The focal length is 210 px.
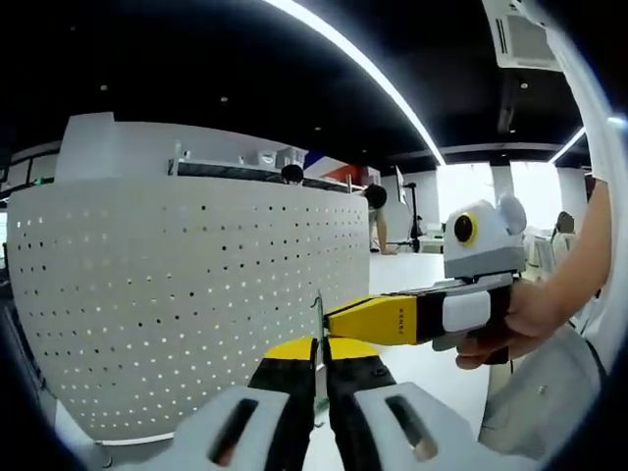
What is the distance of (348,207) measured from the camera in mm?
450

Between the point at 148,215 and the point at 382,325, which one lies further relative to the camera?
the point at 148,215

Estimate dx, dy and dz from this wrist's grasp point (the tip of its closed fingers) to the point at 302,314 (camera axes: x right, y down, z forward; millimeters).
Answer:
(-22, 83, 229)

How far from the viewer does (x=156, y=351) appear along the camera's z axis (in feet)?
0.552

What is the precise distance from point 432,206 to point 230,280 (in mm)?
5516

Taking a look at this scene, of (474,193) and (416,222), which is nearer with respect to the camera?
(416,222)

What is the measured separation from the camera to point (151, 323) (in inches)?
6.71

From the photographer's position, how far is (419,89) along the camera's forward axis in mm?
2180

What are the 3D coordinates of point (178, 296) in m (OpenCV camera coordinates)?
(-0.165, 0.068, 0.200)

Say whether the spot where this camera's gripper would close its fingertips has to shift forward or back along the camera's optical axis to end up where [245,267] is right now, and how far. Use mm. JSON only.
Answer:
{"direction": "forward", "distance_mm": 148}

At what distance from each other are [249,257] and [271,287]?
0.060 metres

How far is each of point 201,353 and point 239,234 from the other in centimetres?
17.4

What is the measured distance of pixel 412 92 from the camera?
2.277 metres

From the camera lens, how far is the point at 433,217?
471.8cm

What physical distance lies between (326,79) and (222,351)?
114.03 inches

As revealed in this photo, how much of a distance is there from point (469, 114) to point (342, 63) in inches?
99.94

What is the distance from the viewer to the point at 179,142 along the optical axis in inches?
65.88

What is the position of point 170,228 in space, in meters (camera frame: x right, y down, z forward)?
(-0.167, -0.013, 0.195)

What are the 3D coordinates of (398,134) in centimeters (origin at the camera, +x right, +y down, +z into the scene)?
(167.0, -212.8, 360.0)

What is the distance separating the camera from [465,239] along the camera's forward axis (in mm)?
142

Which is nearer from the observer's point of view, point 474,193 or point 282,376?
point 282,376

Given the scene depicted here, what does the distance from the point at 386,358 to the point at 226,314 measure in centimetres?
36.3

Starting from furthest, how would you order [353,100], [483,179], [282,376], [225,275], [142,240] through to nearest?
[483,179]
[353,100]
[225,275]
[142,240]
[282,376]

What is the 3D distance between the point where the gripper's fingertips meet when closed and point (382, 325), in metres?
0.045

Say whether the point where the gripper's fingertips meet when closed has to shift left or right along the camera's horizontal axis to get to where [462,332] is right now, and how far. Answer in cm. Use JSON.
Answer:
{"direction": "right", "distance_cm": 8.6}

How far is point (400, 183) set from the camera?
1904mm

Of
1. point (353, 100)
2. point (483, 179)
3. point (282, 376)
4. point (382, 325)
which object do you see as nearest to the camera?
point (282, 376)
